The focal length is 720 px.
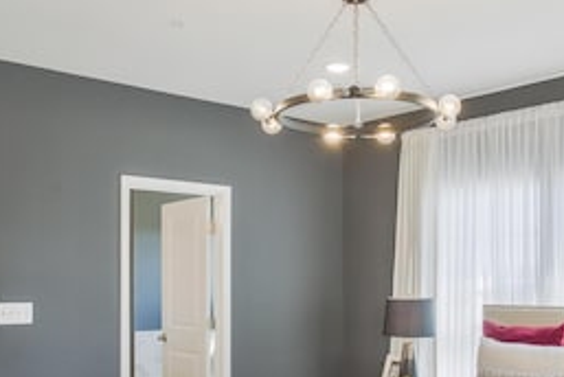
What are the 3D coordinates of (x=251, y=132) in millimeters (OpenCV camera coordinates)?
(-238, -430, 5810)

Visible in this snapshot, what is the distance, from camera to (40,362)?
458 centimetres

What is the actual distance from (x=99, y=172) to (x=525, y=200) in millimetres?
2926

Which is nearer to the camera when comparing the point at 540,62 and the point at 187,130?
the point at 540,62

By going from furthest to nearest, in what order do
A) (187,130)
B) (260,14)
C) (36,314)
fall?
(187,130)
(36,314)
(260,14)

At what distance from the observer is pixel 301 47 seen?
4326mm

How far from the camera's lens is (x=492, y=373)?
405 cm

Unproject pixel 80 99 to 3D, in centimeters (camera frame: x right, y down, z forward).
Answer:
(-134, -58, 493)

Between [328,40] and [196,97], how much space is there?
1573 millimetres

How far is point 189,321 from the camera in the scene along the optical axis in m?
5.75

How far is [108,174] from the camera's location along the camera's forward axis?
197 inches

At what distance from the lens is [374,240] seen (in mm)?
6058

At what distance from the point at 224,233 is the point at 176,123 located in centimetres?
90

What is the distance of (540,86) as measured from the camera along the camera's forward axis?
5024 mm

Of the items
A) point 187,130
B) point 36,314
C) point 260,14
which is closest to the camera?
point 260,14

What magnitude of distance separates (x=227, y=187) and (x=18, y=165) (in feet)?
5.19

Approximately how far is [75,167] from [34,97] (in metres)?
0.51

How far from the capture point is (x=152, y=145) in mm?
5237

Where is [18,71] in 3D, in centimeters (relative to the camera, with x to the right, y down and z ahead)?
(-165, -72, 469)

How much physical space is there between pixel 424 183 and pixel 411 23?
1.94 meters

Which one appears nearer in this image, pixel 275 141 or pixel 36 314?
pixel 36 314

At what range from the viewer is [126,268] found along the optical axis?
5027 millimetres
